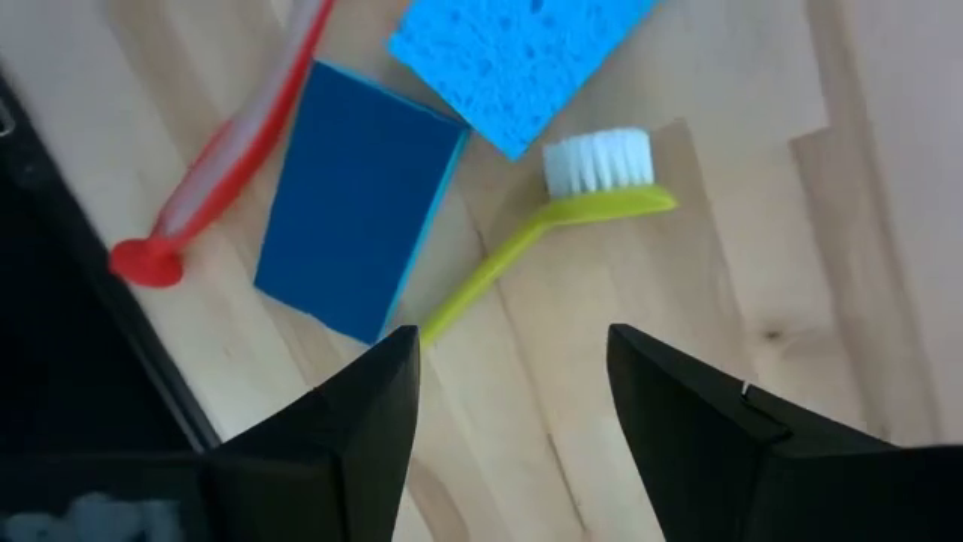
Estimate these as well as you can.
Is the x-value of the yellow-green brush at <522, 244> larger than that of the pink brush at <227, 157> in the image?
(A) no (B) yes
B
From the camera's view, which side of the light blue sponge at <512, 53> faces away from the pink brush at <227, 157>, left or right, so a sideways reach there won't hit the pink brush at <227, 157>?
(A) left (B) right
B
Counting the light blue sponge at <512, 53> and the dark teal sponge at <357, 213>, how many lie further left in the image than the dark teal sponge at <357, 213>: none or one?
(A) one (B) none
B
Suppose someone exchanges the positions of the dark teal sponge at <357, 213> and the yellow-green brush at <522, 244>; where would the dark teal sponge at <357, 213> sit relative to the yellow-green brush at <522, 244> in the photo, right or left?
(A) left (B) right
B
